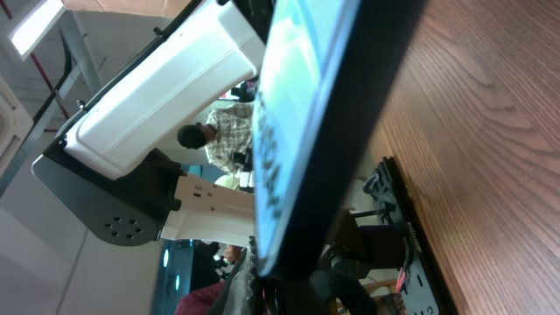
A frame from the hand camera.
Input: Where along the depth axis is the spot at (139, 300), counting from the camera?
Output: 141.3 in
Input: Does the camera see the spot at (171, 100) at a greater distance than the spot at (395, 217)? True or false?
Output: false
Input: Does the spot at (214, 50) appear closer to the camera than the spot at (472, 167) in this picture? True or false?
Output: true
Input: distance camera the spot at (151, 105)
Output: 8.3 in
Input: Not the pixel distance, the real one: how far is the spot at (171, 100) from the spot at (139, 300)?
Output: 166.0 in
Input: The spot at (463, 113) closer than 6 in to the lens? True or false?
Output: false
